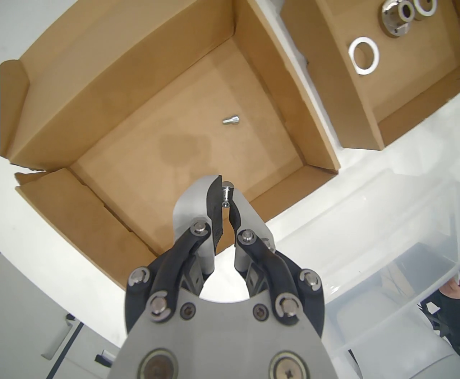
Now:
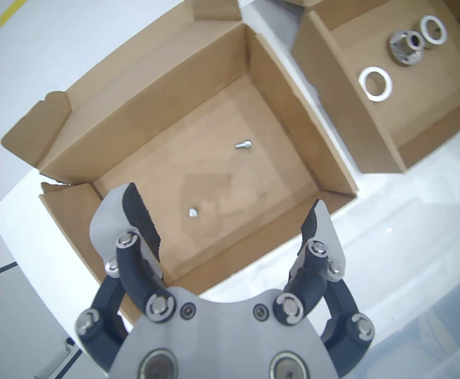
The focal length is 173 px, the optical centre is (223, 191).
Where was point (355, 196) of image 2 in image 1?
[336, 172]
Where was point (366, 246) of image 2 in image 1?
[341, 213]
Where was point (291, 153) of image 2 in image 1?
[278, 129]
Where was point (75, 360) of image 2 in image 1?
[78, 333]
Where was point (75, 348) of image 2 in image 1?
[76, 322]
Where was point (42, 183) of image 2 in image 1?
[16, 174]
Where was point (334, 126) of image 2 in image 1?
[321, 100]
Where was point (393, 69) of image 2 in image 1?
[382, 40]
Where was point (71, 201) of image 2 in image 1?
[51, 189]
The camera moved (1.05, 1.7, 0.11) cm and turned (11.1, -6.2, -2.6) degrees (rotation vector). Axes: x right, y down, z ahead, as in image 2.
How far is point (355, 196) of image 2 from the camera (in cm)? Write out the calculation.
In image 1: (336, 172)
Lens distortion: small
With the camera's turn undone = (336, 172) rotated by (-11.1, 6.2, 2.6) degrees = (365, 212)
Shift in y = 212 − 196 = 16 px
Pixels from centre = 212 − 191 = 21 px
Depth = (focal length × move down − pixels from centre × move ahead) ÷ shift = (173 × 1.7 − 21 × 0.11) ÷ 16 = (294.1 − 2.31) ÷ 16 = 291.79 ÷ 16 = 18.2 cm
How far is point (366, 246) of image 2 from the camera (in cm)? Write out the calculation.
In image 1: (341, 213)
Lens distortion: too large to triangulate
Estimated depth ≈ 26.1 cm
